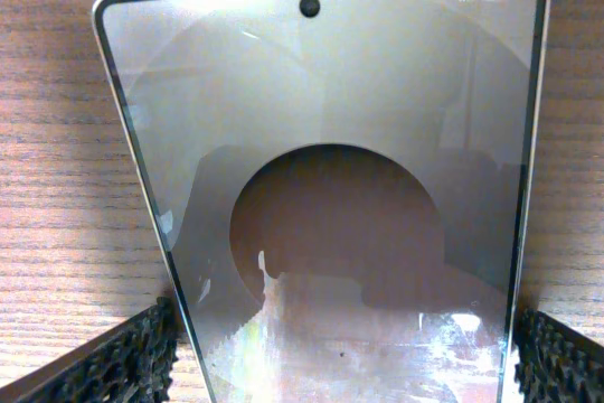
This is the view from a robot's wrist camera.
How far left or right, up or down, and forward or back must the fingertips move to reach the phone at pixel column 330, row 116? left by 4 mm, up by 56 mm, back by 2 mm
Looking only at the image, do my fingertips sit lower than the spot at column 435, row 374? no
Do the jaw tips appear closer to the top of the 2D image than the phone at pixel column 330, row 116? no
